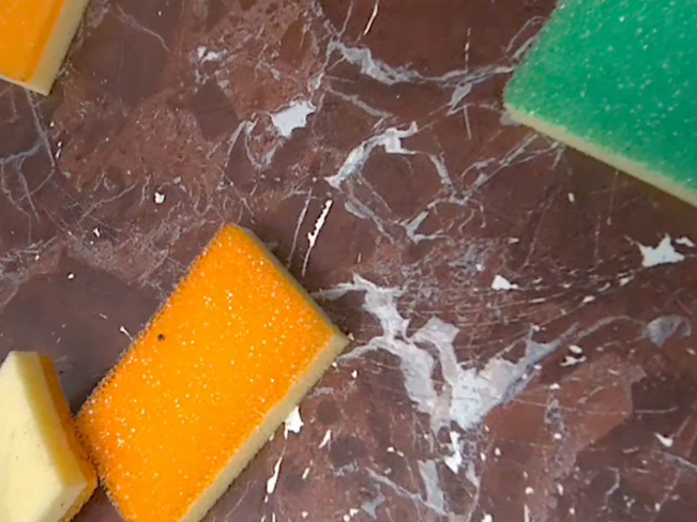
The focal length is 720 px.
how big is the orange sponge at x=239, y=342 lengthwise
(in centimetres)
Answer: 11.5 centimetres
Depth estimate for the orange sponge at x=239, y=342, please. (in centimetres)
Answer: 28.9 centimetres
